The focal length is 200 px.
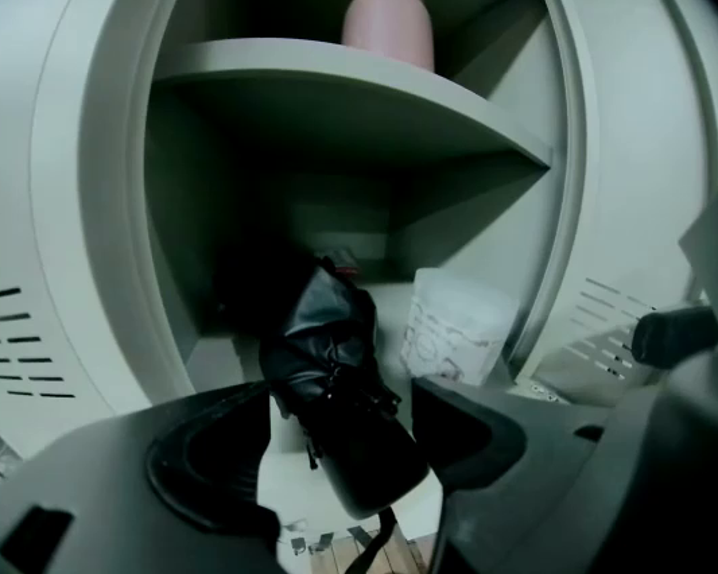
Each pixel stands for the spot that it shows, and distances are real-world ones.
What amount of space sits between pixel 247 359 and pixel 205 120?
226 mm

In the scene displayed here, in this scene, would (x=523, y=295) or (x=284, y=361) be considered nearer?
(x=284, y=361)

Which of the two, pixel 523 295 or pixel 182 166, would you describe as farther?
pixel 523 295

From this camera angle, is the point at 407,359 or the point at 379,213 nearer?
the point at 407,359

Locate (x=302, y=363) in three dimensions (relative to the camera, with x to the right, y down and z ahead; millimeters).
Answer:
(-30, 41, 103)

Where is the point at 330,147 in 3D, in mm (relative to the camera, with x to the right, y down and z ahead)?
(-36, -186, 237)

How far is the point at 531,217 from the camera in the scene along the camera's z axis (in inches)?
6.70

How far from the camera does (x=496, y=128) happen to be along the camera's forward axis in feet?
0.358

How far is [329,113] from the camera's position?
0.131 m

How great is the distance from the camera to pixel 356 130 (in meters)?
0.169

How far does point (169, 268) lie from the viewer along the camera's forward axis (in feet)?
0.364

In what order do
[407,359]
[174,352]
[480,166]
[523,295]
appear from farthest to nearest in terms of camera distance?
[480,166], [523,295], [407,359], [174,352]

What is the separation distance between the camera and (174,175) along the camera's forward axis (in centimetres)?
10.4

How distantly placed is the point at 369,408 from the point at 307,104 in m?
0.197

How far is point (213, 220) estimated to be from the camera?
190mm

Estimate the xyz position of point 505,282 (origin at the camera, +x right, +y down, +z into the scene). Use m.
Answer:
(0.169, -0.005, 0.208)

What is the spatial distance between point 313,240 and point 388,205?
0.197m

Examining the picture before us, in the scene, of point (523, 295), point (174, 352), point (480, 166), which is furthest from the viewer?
point (480, 166)

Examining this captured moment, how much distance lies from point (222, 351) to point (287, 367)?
0.291 ft

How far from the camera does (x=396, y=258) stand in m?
0.459

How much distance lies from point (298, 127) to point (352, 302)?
0.183m

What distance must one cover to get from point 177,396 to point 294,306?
77 millimetres

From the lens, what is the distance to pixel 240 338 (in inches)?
6.58
